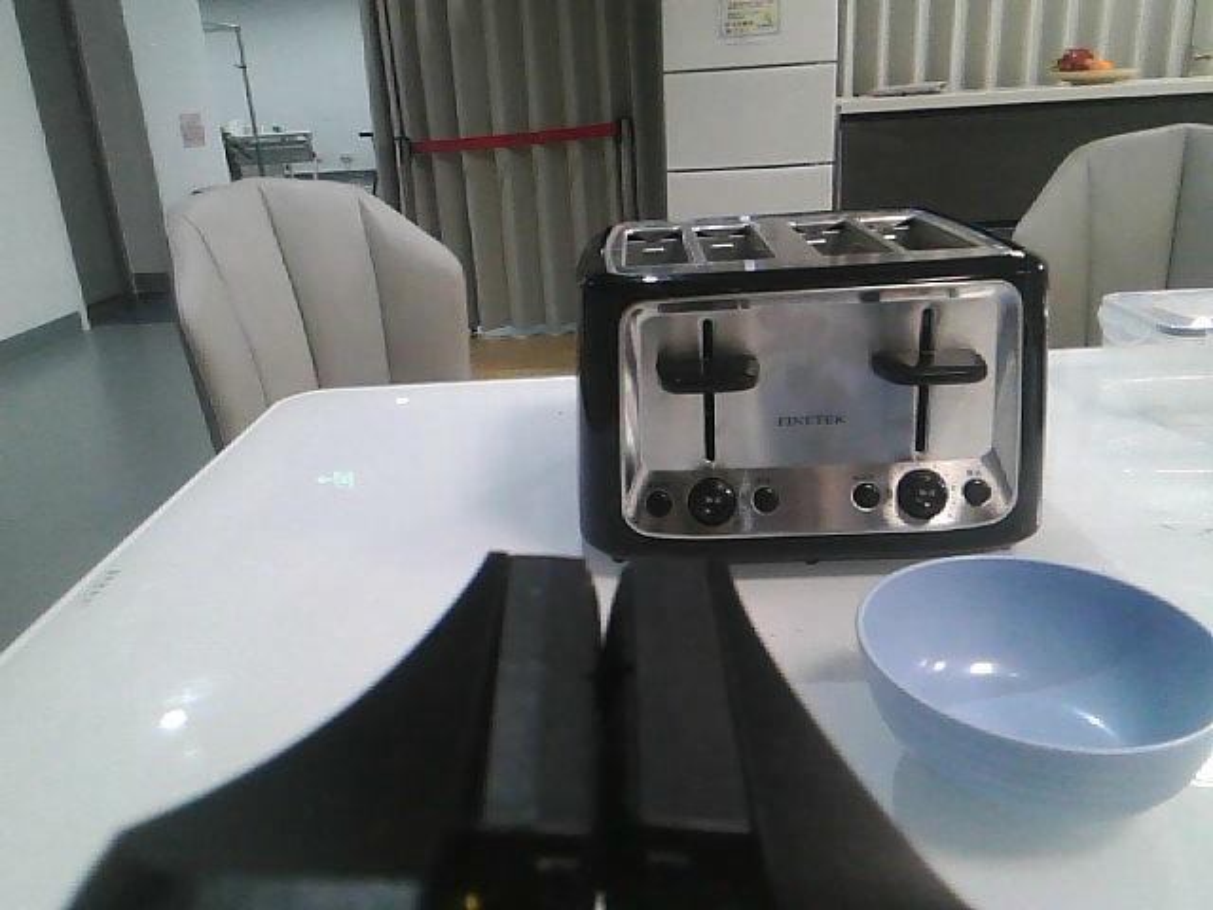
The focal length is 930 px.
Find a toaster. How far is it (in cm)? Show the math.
Location: (815, 389)
Edges: (579, 385), (1045, 385)
Size in the image = 1045 - 579 = 466 px
Real size: about 25.0 cm
Depth = focal length * real size / size in the image = 930 * 25.0 / 466 = 49.9 cm
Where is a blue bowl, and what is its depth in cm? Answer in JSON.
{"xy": [1037, 672], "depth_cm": 41.3}
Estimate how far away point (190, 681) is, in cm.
47.0
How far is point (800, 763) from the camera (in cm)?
7.9
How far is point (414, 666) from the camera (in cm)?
9.0
